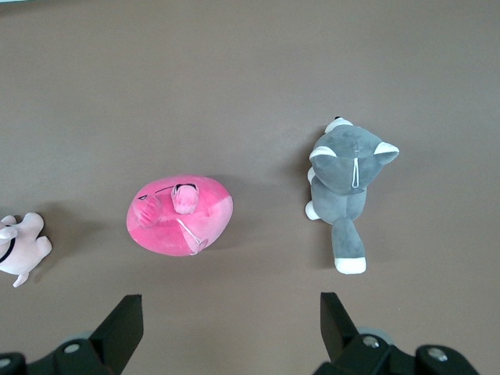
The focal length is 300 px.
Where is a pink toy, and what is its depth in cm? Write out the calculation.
Location: (180, 214)
Endpoints: (127, 215), (230, 215)
Size in the image = 230 − 127 = 103 px
Physical size ≈ 17.7 cm
Depth = focal length × physical size ÷ size in the image = 300 × 17.7 ÷ 103 = 51.6 cm
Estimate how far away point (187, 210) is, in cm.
44.9
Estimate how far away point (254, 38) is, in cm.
60.6
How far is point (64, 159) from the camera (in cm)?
62.6
